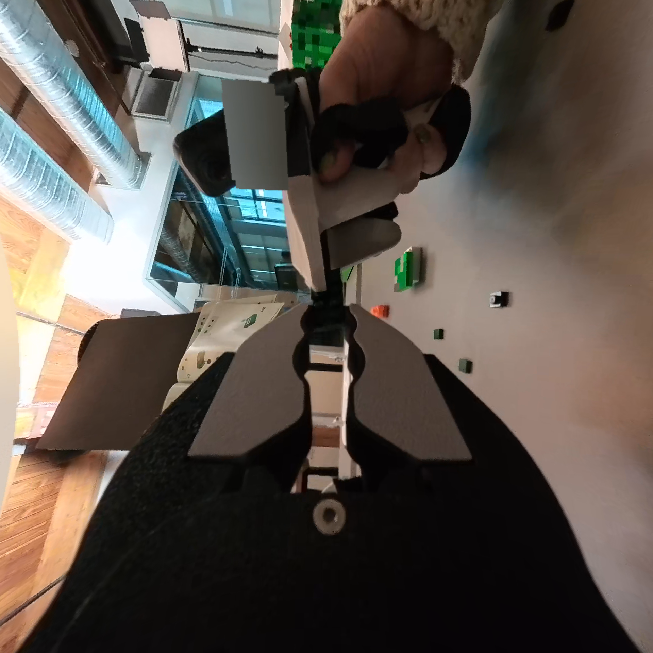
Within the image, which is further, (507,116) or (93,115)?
(93,115)

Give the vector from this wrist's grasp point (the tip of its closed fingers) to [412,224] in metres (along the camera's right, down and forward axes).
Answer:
(0.091, -0.098, 0.145)

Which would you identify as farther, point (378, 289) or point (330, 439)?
point (330, 439)

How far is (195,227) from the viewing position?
15.690 ft

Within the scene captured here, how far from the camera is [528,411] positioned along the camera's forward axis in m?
0.124

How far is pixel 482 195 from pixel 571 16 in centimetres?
7.4

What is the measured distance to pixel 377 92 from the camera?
0.517ft

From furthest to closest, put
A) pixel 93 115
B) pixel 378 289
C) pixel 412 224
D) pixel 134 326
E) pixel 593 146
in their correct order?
1. pixel 93 115
2. pixel 134 326
3. pixel 378 289
4. pixel 412 224
5. pixel 593 146

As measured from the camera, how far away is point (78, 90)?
221.6cm

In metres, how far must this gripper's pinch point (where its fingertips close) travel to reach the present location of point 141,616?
0.119

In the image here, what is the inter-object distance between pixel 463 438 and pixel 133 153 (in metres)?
4.020

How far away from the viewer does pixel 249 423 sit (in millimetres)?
70

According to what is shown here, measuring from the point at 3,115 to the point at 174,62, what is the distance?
1242 millimetres

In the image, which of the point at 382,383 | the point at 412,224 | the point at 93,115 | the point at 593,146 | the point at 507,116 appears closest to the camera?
the point at 382,383

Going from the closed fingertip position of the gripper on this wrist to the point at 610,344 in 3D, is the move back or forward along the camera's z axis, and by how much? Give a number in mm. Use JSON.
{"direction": "back", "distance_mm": 51}

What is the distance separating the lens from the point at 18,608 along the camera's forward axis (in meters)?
2.215

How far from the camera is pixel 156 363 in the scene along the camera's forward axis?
565 millimetres

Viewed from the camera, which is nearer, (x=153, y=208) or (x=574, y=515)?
(x=574, y=515)

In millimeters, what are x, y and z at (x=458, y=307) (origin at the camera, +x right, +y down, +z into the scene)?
(90, -13, 187)

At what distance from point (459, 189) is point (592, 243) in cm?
12.0

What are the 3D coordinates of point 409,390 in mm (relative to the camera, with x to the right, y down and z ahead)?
(24, 19, 81)

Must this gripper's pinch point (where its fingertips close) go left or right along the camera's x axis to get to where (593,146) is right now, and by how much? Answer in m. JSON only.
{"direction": "right", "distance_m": 0.102}

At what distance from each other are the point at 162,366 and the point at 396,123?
0.590 m

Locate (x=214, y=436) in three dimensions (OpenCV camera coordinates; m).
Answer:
(-0.027, 0.027, 0.067)

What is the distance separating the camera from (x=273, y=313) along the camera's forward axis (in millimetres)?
540

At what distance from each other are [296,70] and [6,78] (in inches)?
153.37

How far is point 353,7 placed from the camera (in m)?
0.164
